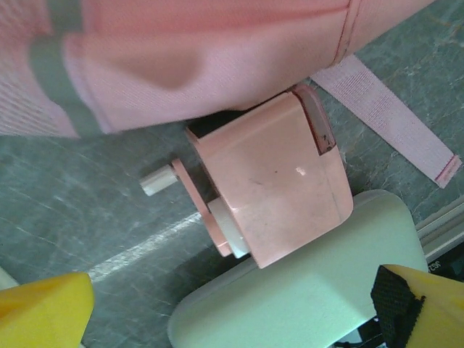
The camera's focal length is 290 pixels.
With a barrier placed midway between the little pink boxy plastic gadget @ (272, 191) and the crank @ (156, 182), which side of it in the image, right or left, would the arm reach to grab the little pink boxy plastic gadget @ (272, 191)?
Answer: right
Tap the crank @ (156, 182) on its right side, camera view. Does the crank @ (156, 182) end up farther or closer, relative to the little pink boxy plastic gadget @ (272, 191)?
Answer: farther
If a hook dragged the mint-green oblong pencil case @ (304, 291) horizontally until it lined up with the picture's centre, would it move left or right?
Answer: left
